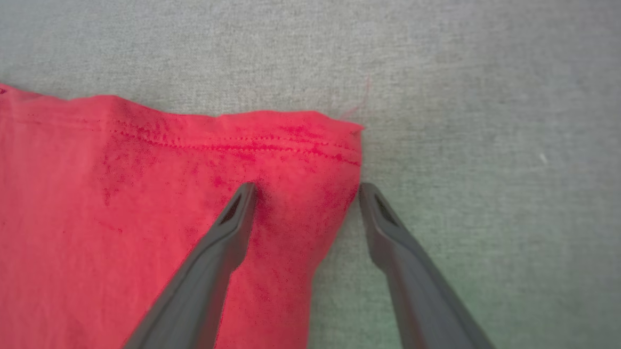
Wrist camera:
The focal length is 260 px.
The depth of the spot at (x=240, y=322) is 109 millimeters.
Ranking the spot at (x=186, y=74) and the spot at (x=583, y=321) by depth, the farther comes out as the spot at (x=186, y=74).
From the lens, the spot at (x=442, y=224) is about 110 millimeters away.
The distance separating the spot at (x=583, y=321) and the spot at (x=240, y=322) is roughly 140 millimeters.
